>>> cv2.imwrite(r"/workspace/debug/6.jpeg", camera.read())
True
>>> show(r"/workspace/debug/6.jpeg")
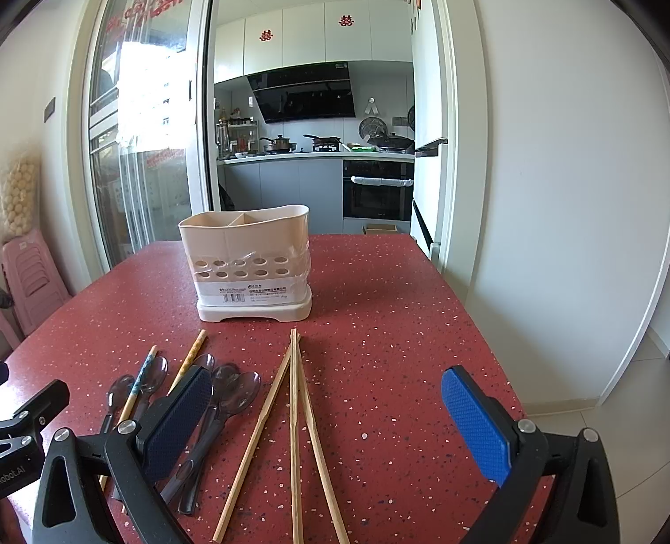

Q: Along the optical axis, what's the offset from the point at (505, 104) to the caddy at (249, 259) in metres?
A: -0.095 m
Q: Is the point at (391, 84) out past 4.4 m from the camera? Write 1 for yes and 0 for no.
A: 0
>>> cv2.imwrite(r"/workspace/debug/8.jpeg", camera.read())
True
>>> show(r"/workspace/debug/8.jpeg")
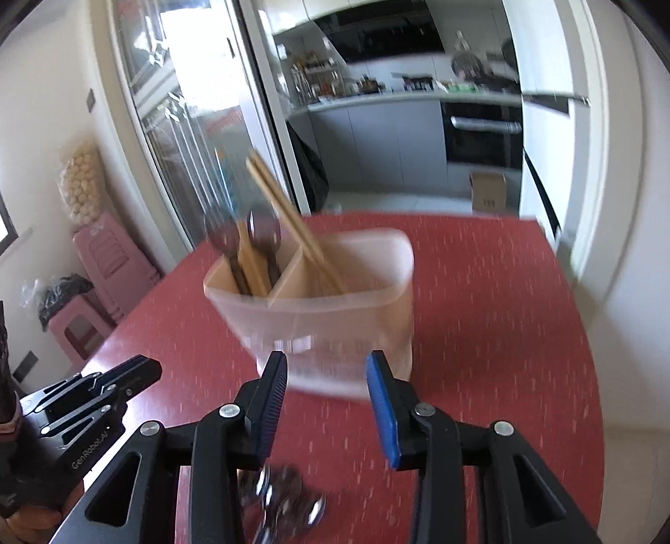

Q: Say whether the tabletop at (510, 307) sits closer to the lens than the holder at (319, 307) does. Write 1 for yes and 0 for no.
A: 0
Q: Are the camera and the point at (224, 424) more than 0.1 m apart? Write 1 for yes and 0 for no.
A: 0
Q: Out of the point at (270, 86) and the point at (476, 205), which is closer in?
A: the point at (270, 86)
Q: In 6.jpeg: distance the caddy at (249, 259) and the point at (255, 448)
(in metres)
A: 0.200 m
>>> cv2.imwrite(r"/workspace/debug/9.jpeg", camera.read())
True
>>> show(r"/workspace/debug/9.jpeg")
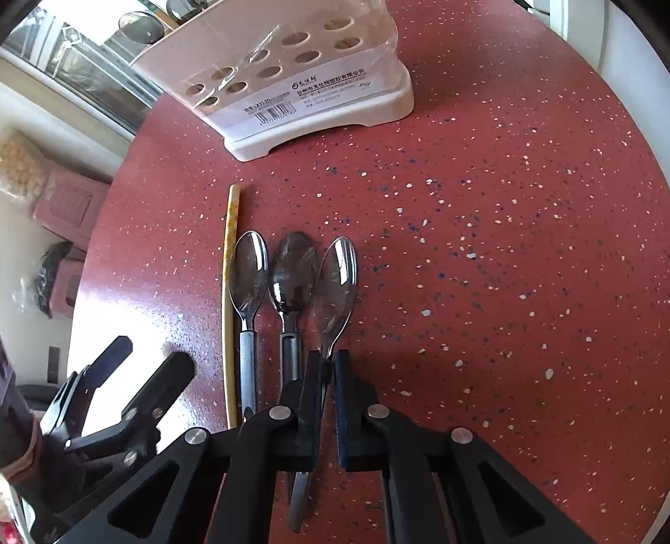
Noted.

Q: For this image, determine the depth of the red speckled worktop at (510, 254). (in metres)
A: 0.117 m
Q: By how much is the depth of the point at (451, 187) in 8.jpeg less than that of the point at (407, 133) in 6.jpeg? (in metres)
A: 0.404 m
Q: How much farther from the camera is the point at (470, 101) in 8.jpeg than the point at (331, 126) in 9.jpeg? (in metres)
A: 1.140 m
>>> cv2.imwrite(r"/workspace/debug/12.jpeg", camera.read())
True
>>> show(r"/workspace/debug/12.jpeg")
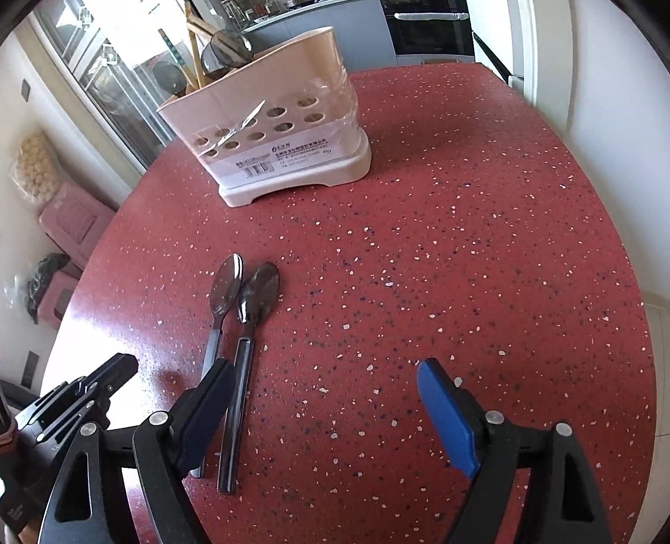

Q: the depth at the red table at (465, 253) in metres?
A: 0.163 m
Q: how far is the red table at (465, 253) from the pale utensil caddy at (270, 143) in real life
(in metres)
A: 0.169 m
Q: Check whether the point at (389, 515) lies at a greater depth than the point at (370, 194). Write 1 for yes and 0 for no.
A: 0
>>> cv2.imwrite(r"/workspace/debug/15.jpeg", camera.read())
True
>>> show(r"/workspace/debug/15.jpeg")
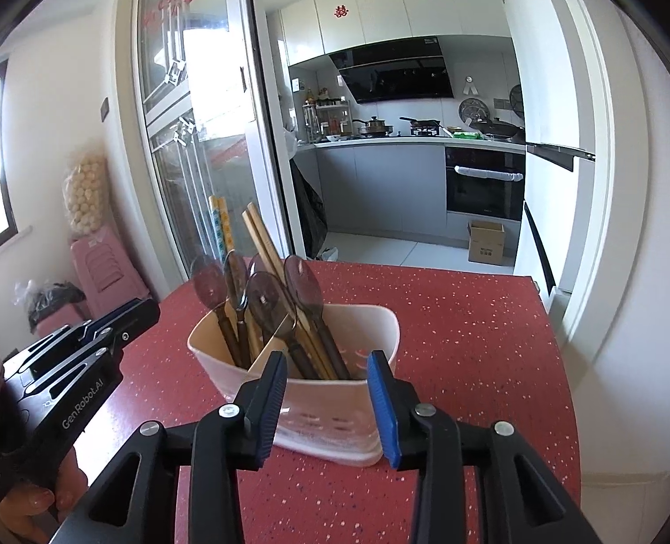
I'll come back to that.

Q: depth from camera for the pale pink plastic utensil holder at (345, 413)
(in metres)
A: 0.161 m
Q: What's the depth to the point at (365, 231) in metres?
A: 2.207 m
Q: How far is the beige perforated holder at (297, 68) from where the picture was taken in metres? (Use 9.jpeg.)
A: 0.128 m
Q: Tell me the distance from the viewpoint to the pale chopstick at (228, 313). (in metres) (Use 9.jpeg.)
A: 0.160 m
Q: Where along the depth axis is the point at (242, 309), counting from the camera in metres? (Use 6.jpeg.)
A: 0.324 m
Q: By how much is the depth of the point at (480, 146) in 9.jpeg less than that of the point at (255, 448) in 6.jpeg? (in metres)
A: 0.032 m
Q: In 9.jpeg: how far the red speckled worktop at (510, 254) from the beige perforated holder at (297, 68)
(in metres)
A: 0.156 m
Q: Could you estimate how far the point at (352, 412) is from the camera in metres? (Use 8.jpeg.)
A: 0.224 m
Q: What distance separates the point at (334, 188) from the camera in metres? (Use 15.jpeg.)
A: 2.169 m
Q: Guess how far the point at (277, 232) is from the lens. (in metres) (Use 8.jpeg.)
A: 0.237 m
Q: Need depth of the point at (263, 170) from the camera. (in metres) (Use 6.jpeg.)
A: 2.069 m
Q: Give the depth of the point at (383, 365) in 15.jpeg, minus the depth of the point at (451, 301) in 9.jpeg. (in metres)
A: -0.020 m
